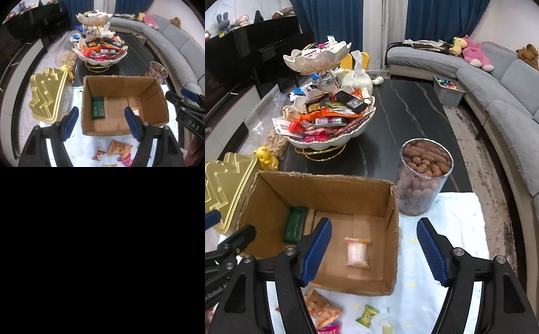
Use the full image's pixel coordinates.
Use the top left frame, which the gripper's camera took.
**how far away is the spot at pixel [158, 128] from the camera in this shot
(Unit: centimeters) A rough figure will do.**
I'd say 6 centimeters.

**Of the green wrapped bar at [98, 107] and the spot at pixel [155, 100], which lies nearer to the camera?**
The spot at pixel [155, 100] is closer to the camera.

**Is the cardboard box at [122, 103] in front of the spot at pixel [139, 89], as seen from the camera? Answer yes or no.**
No

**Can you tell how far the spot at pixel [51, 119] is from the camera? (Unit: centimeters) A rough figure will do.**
19 centimeters from the camera.

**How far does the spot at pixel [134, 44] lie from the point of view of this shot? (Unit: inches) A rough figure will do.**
Its depth is about 24 inches.

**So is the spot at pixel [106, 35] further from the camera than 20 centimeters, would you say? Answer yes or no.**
Yes

